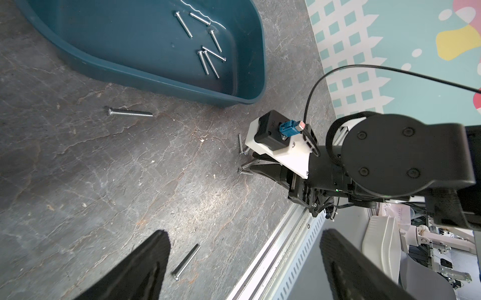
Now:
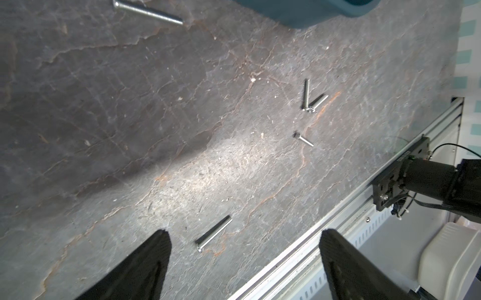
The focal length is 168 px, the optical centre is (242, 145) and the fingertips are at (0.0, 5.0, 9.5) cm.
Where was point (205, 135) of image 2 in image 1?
[172, 183]
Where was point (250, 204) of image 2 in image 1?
[213, 231]
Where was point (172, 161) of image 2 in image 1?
[149, 207]
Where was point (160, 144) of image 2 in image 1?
[139, 196]
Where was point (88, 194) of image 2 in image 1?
[82, 247]
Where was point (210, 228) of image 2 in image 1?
[183, 258]
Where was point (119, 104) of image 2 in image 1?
[109, 172]
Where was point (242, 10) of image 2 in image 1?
[189, 101]
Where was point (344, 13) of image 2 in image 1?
[245, 103]
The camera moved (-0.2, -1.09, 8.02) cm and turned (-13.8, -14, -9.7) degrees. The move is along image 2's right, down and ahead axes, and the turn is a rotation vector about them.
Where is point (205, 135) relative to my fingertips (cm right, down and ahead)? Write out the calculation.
In image 1: (172, 183)
Lens distortion: small
Without the rotation = (172, 183) rotated by (13.8, 14, 9.7) degrees = (216, 133)
Parallax in x = 216 - 205 = 11 px
Pixels from centre = 216 - 242 = -26 px
Depth = (focal length * move right - pixels from centre * move ahead) / parallax = (168 * (-0.2) - (-26) * 8.02) / 11 = (-33.6 - (-208.52)) / 11 = 174.92 / 11 = 15.9 cm
Right of the camera = (x - centre x) * depth / focal length = (205 - 242) * 15.9 / 168 = -3.5 cm
Down from the camera = (y - centre y) * depth / focal length = (135 - 145) * 15.9 / 168 = -0.9 cm
From the fingertips = (right, down, depth) - fingertips = (-3.5, -0.9, 15.9) - (0.0, 5.0, 9.5) = (-3.5, -5.9, 6.4) cm
Between the fingers? no
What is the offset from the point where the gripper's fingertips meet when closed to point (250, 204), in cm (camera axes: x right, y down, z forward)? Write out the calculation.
In image 1: (213, 231)
Lens distortion: small, but non-square pixels can throw off triangulation
Depth ~ 19.0 cm
Right of the camera ~ 0.9 cm
Down from the camera ~ 6.3 cm
From the fingertips = (right, down, depth) - fingertips = (0.9, 6.3, 19.0) - (0.0, 5.0, 9.5) = (0.9, 1.3, 9.5) cm
Between the fingers? no
